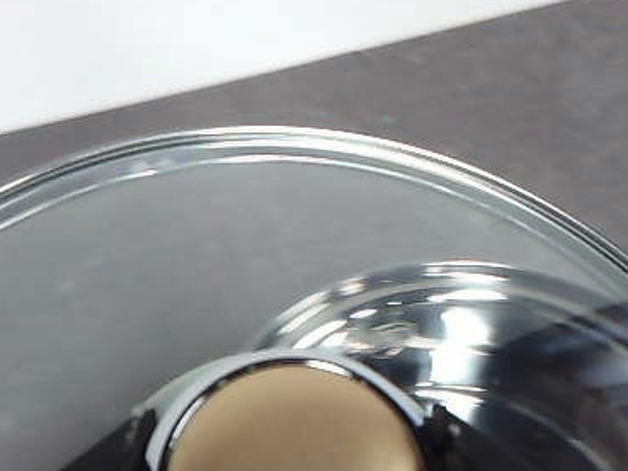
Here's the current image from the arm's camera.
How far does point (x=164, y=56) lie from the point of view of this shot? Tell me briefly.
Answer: Maybe 764 mm.
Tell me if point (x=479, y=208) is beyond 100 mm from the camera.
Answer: yes
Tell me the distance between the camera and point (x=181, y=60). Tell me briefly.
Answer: About 774 mm.
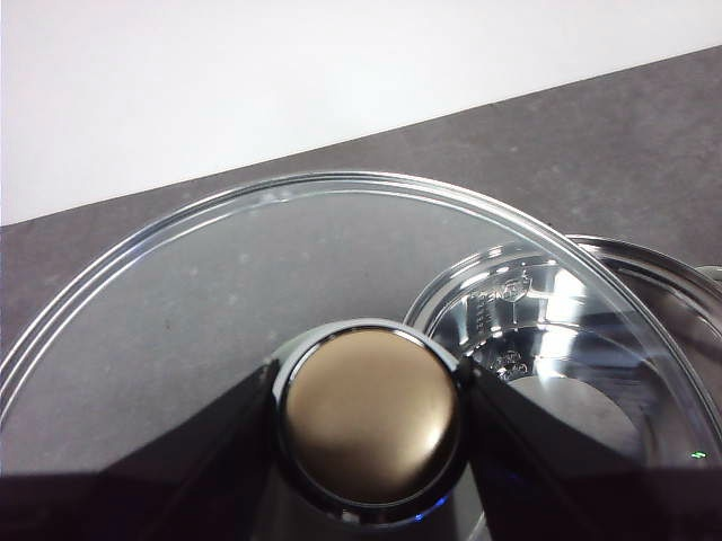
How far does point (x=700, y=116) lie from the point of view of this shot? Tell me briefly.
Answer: Maybe 738 mm.
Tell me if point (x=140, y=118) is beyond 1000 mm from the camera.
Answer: no
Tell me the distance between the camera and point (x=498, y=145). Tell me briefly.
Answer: About 759 mm.
